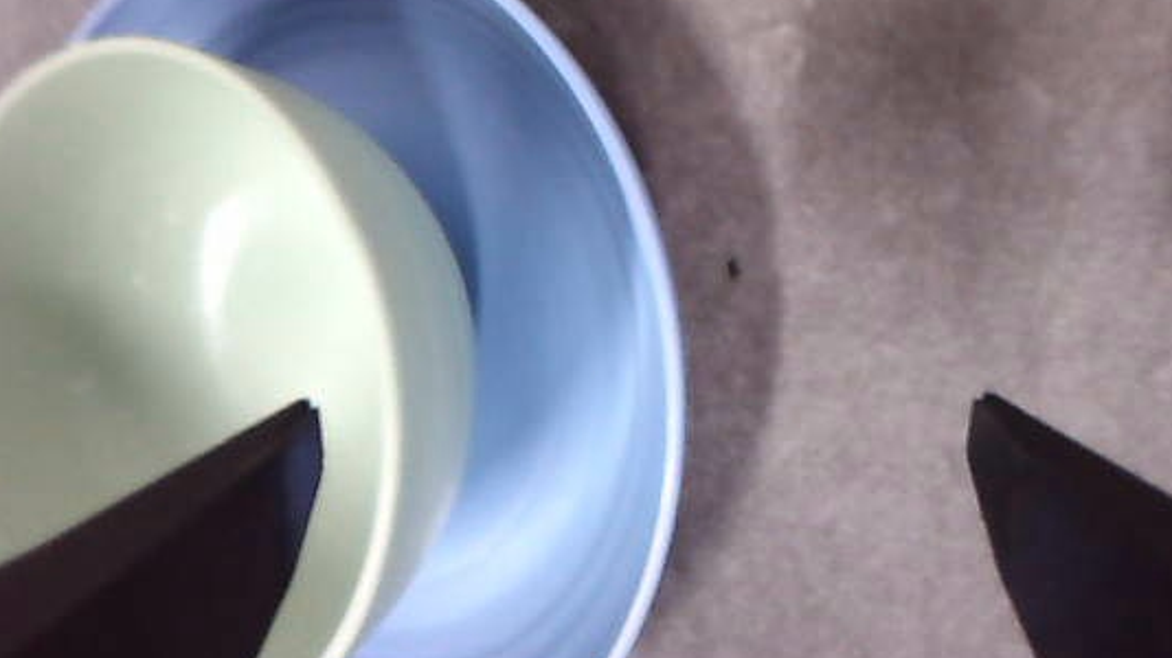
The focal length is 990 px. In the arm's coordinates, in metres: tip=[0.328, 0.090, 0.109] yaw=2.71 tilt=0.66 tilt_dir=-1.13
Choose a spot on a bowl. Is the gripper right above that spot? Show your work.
Bowl: pixel (178, 251)
Where the gripper would land: (848, 362)
Error right in the image ≈ -0.163 m
Error up in the image ≈ 0.017 m
Image right, in the arm's axes = (cos(yaw), sin(yaw)) = (cos(2.71), sin(2.71)) = (-0.908, 0.418)
Image up, in the arm's axes = (-sin(yaw), cos(yaw)) = (-0.418, -0.908)
Move = error right · image right + error up · image up = -0.163 · (-0.908, 0.418) + 0.017 · (-0.418, -0.908) = (0.141, -0.084) m
New position = tip + move = (0.328, 0.090) + (0.141, -0.084) = (0.469, 0.006) m
Length of the move = √(0.141² + (-0.084)²) = 0.164 m
Lined up (within 0.02 m)? 0.164 ≥ 0.02, so no
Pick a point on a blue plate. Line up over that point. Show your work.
Blue plate: pixel (516, 624)
Where the gripper would land: (848, 362)
Error right in the image ≈ -0.072 m
Error up in the image ≈ -0.063 m
Image right, in the arm's axes = (cos(yaw), sin(yaw)) = (cos(2.71), sin(2.71)) = (-0.908, 0.418)
Image up, in the arm's axes = (-sin(yaw), cos(yaw)) = (-0.418, -0.908)
Move = error right · image right + error up · image up = -0.072 · (-0.908, 0.418) + (-0.063) · (-0.418, -0.908) = (0.092, 0.027) m
New position = tip + move = (0.328, 0.090) + (0.092, 0.027) = (0.420, 0.117) m
Length of the move = √(0.092² + 0.027²) = 0.096 m
Lined up to begin with (within 0.02 m)? 0.096 ≥ 0.02, so no
